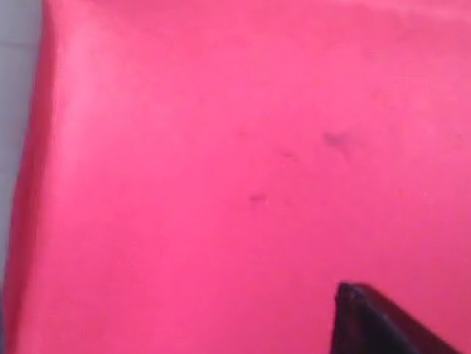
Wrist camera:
Prompt: Sideways adjustment for the large bright red fabric cloth @ x=270, y=139?
Response: right by 0.027 meters

Prompt: Along the approach direction, how far must the gripper still advance to reach the large bright red fabric cloth @ x=270, y=139?
Response: approximately 0.064 meters

Prompt: From the end effector's own viewpoint, up or down to point at the large bright red fabric cloth @ x=270, y=139?
Response: up

